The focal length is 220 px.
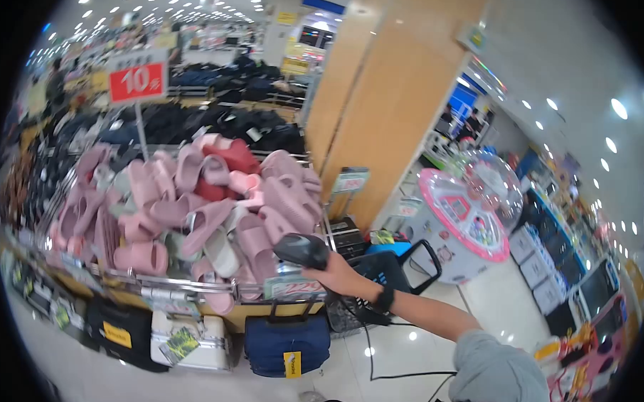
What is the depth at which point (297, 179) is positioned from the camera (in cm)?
88.2

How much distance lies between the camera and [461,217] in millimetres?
1576

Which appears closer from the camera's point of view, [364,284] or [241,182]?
[364,284]

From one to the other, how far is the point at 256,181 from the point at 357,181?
0.525 m

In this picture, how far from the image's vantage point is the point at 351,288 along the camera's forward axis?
0.365 metres

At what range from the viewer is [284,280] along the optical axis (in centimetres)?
53.3

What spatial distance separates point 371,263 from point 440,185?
122.6 cm

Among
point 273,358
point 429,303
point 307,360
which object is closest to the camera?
point 429,303

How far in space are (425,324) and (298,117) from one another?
1675 millimetres

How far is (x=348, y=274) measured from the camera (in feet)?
1.255

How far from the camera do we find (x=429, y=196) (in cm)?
168.9

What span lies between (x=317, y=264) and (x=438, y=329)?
0.263 meters

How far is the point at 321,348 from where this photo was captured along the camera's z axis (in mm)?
789

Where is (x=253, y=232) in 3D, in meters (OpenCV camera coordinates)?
(-0.212, 0.096, 0.650)

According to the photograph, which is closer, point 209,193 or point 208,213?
point 208,213

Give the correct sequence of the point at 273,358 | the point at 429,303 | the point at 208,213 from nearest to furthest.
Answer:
the point at 429,303
the point at 208,213
the point at 273,358

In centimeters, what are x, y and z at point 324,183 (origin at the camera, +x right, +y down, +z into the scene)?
(1.4, -9.7, 121.4)

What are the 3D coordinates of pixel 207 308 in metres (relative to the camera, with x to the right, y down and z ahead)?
(-0.470, 0.433, 0.727)

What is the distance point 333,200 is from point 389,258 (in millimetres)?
458

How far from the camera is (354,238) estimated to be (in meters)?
1.326

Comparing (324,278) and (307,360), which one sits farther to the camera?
(307,360)

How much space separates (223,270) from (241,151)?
58.8 cm

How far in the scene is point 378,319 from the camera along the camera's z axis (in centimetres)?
38.0
